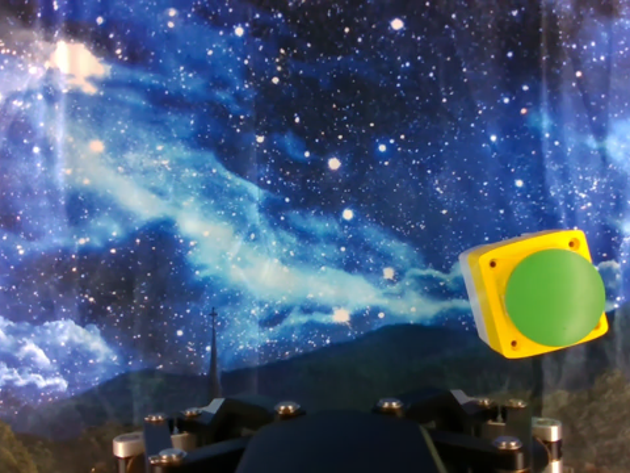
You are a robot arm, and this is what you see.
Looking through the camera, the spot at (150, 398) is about 43 cm away.
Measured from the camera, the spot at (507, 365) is 43 cm away.
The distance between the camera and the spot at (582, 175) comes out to 42 cm.
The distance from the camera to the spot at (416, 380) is 43 cm.
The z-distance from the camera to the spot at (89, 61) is 43 cm.
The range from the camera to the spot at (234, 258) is 43 cm.
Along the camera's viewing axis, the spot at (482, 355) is 43 cm out.
